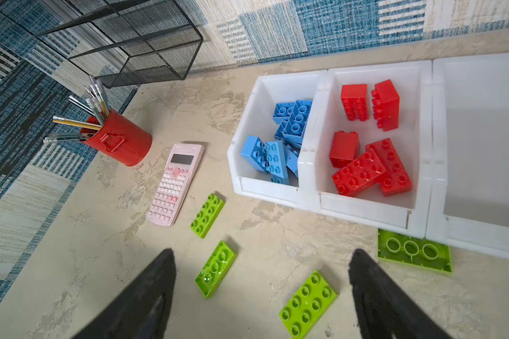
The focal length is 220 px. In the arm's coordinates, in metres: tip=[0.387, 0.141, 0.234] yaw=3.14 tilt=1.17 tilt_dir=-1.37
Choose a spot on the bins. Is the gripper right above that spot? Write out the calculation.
Bins: pixel (308, 154)
Going straight down, the gripper lands at: (342, 300)
Error right in the image ≈ 0.002 m
Error up in the image ≈ 0.131 m
Image right, in the arm's axes = (cos(yaw), sin(yaw)) = (cos(3.14), sin(3.14)) = (-1.000, 0.002)
Image up, in the arm's axes = (-sin(yaw), cos(yaw)) = (-0.002, -1.000)
Move = error right * image right + error up * image up = 0.002 * (-1.000, 0.002) + 0.131 * (-0.002, -1.000) = (-0.002, -0.131) m
Goal = tip + move = (0.387, 0.141) + (-0.002, -0.131) = (0.385, 0.010) m
Distance to move = sqrt((-0.002)^2 + (-0.131)^2) = 0.131 m
Lined up (within 0.02 m)? 0.131 >= 0.02, so no
